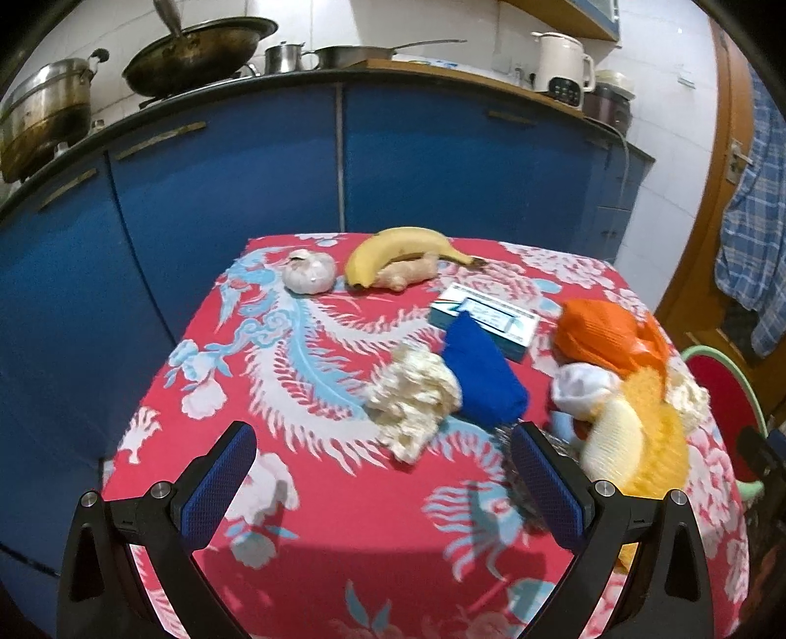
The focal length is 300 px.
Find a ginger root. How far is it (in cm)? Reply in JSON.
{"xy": [397, 275], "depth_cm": 29.2}
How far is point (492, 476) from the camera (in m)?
0.164
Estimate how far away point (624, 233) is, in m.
0.965
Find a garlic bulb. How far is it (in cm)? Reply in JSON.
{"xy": [309, 274], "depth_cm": 27.7}
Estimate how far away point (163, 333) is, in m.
0.481
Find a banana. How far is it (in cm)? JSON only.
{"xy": [402, 243], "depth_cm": 33.3}
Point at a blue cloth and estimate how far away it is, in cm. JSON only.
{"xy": [495, 398], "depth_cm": 18.0}
